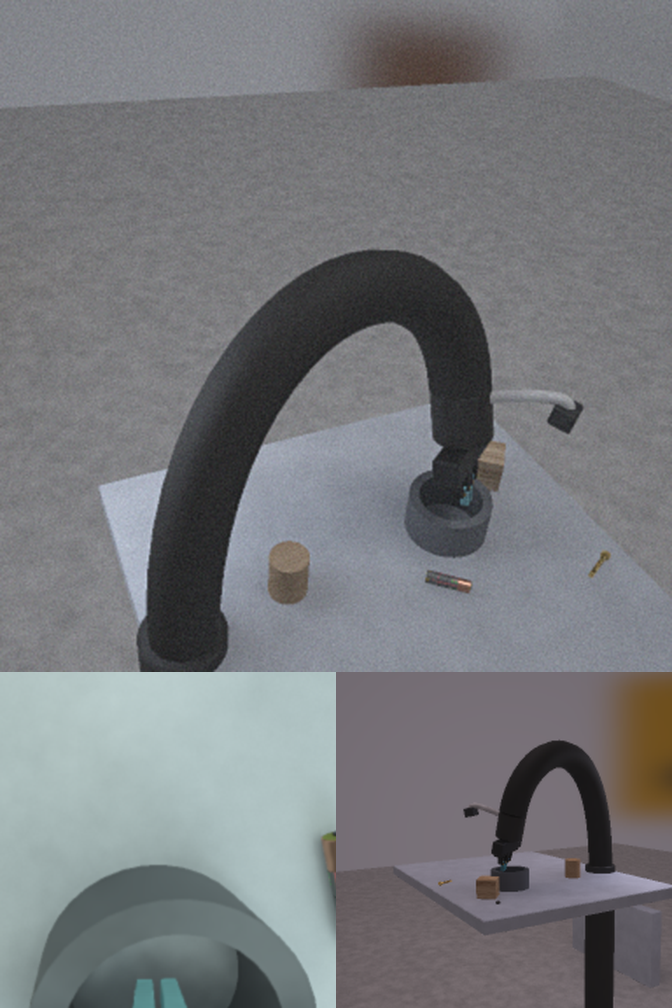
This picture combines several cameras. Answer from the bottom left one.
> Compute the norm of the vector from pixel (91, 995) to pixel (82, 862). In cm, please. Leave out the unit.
6.0
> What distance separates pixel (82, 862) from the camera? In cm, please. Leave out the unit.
18.4
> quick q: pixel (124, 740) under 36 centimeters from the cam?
yes
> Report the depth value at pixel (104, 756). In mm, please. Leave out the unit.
178
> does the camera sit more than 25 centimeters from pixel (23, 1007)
no
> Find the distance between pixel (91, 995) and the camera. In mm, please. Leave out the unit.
195
